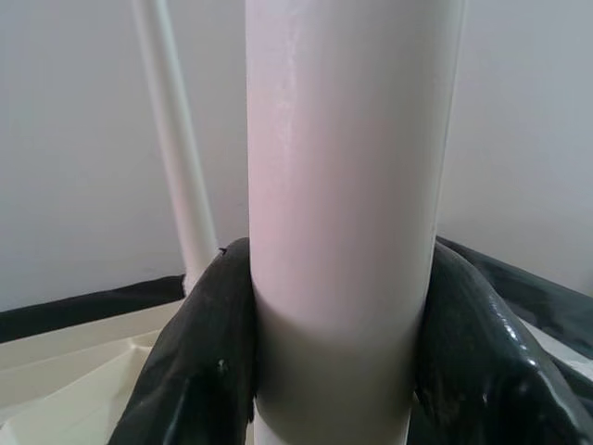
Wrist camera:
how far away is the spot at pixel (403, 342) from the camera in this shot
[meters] I'd say 0.067 meters.
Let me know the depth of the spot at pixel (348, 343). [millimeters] Estimated at 64 millimeters.
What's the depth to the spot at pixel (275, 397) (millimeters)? Estimated at 73 millimeters.
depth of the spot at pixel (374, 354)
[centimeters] The camera is 6.5 centimeters from the spot at pixel (374, 354).
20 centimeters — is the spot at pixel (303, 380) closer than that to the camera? Yes
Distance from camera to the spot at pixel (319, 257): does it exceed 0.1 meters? No
